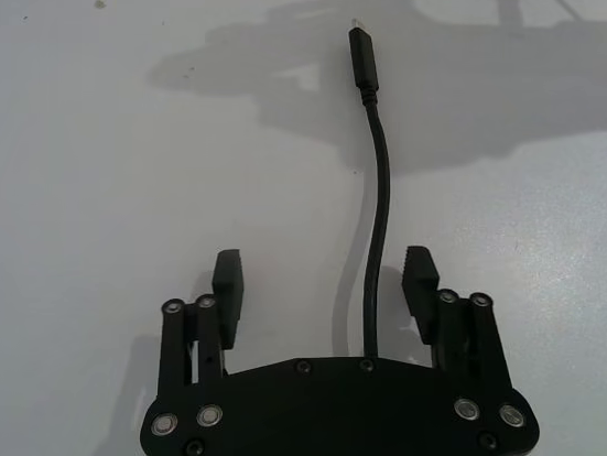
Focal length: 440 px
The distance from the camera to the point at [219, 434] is 10 cm.
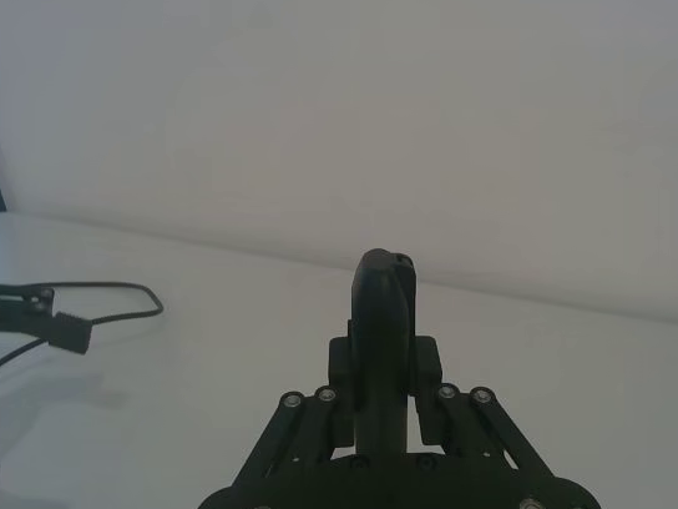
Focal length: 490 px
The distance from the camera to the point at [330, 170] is 53 cm.
